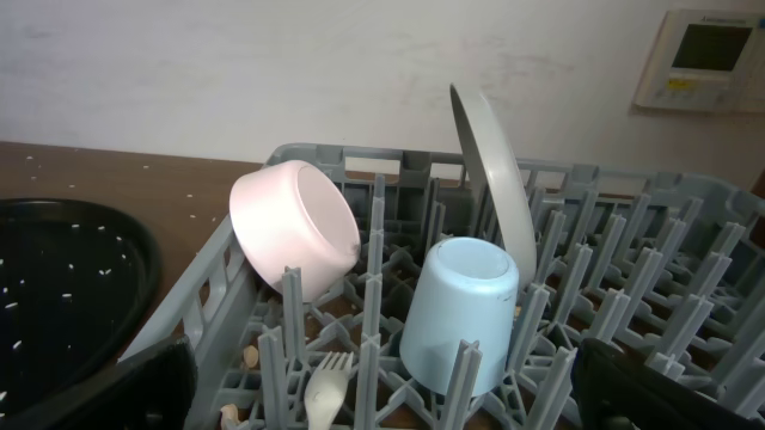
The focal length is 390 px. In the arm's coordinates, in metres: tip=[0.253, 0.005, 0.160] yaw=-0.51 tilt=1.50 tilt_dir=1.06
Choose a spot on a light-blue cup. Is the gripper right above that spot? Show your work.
Light-blue cup: at (463, 303)
Going straight down, the gripper lands: below the image
Offset right in the image: about 0.052 m
Offset up in the image: about 0.104 m
Image right, in the arm's axes = (cos(yaw), sin(yaw)) = (cos(-0.51), sin(-0.51)) = (0.873, -0.488)
Image up, in the arm's axes = (-sin(yaw), cos(yaw)) = (0.488, 0.873)
Move = offset right * image right + offset up * image up = 0.052 * (0.873, -0.488) + 0.104 * (0.488, 0.873) = (0.096, 0.065) m
New position = tip + move = (0.253, 0.005) + (0.096, 0.065) = (0.349, 0.070) m
Length of the move = sqrt(0.096^2 + 0.065^2) = 0.116 m
Lined up (within 0.02 m)? 0.116 >= 0.02, so no
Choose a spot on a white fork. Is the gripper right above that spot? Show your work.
White fork: at (328, 384)
Going straight down, the gripper lands: below the image
Offset right in the image: about -0.026 m
Offset up in the image: about 0.097 m
Image right, in the arm's axes = (cos(yaw), sin(yaw)) = (cos(-0.51), sin(-0.51)) = (0.873, -0.488)
Image up, in the arm's axes = (-sin(yaw), cos(yaw)) = (0.488, 0.873)
Move = offset right * image right + offset up * image up = -0.026 * (0.873, -0.488) + 0.097 * (0.488, 0.873) = (0.025, 0.097) m
New position = tip + move = (0.253, 0.005) + (0.025, 0.097) = (0.278, 0.102) m
Length of the move = sqrt(0.025^2 + 0.097^2) = 0.100 m
Lined up (within 0.02 m)? 0.100 >= 0.02, so no
